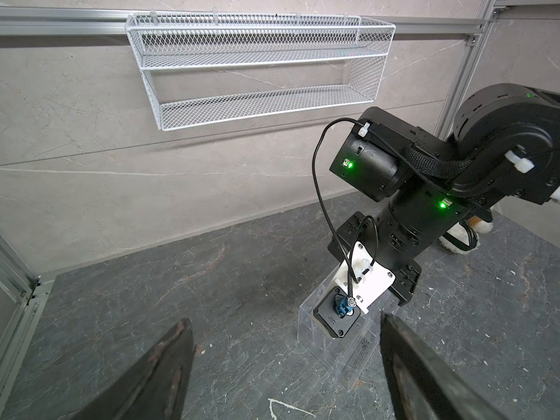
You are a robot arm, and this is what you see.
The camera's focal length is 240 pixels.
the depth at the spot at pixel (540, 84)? Approx. 55.7 cm.
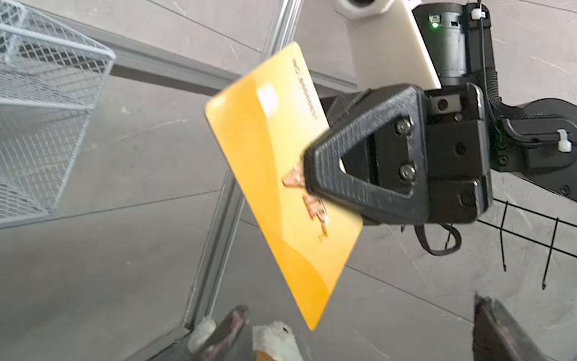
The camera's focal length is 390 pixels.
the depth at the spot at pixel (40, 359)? Approx. 56.0 cm.
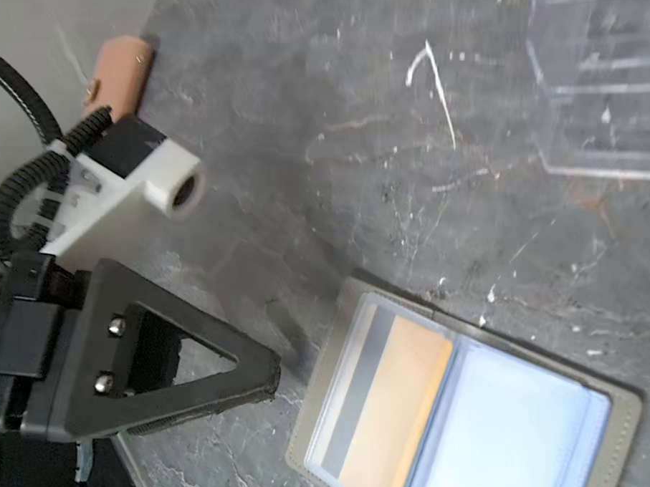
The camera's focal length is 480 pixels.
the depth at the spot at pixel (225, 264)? Approx. 36.2 cm.
